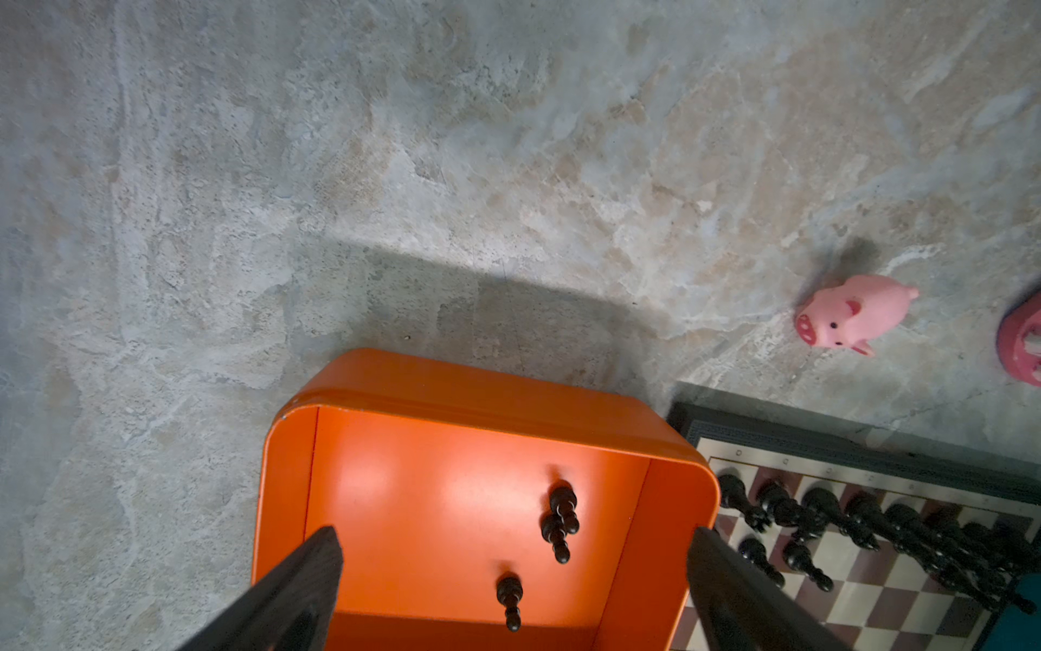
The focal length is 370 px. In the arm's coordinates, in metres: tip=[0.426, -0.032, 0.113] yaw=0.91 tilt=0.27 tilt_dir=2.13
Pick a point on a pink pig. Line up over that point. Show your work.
Pink pig: pixel (854, 310)
Going straight down, the gripper lands at: (491, 393)
Gap right in the image: about 0.181 m
Gap up in the image: about 0.044 m
Image right, in the arm's axes = (cos(yaw), sin(yaw)) = (cos(0.91), sin(0.91)) = (0.614, 0.790)
Image up, in the arm's axes = (-sin(yaw), cos(yaw)) = (-0.790, 0.614)
Move = gap right * image right + gap up * image up = 0.181 * (0.614, 0.790) + 0.044 * (-0.790, 0.614) = (0.076, 0.170) m
Target = tip + move = (0.426, -0.032) + (0.076, 0.170) = (0.502, 0.138) m
Distance to move = sqrt(0.076^2 + 0.170^2) = 0.186 m
Lined up before the move (within 0.02 m)? 0.186 >= 0.02, so no
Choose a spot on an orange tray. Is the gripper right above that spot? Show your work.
Orange tray: pixel (417, 453)
Going straight down, the gripper lands at: (491, 393)
Gap right in the image: about -0.039 m
Gap up in the image: about -0.029 m
Image right, in the arm's axes = (cos(yaw), sin(yaw)) = (cos(0.91), sin(0.91)) = (0.614, 0.790)
Image up, in the arm's axes = (-sin(yaw), cos(yaw)) = (-0.790, 0.614)
Move = gap right * image right + gap up * image up = -0.039 * (0.614, 0.790) + (-0.029) * (-0.790, 0.614) = (-0.001, -0.049) m
Target = tip + move = (0.426, -0.032) + (-0.001, -0.049) = (0.425, -0.081) m
Distance to move = sqrt((-0.001)^2 + (-0.049)^2) = 0.049 m
Lined up (within 0.02 m)? 0.049 >= 0.02, so no
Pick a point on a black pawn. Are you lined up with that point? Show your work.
Black pawn: pixel (797, 563)
Going straight down, the gripper lands at: (491, 393)
Gap right in the image: about 0.181 m
Gap up in the image: about -0.100 m
Image right, in the arm's axes = (cos(yaw), sin(yaw)) = (cos(0.91), sin(0.91)) = (0.614, 0.790)
Image up, in the arm's axes = (-sin(yaw), cos(yaw)) = (-0.790, 0.614)
Move = gap right * image right + gap up * image up = 0.181 * (0.614, 0.790) + (-0.100) * (-0.790, 0.614) = (0.190, 0.082) m
Target = tip + move = (0.426, -0.032) + (0.190, 0.082) = (0.616, 0.050) m
Distance to move = sqrt(0.190^2 + 0.082^2) = 0.207 m
Lined up (within 0.02 m)? 0.207 >= 0.02, so no
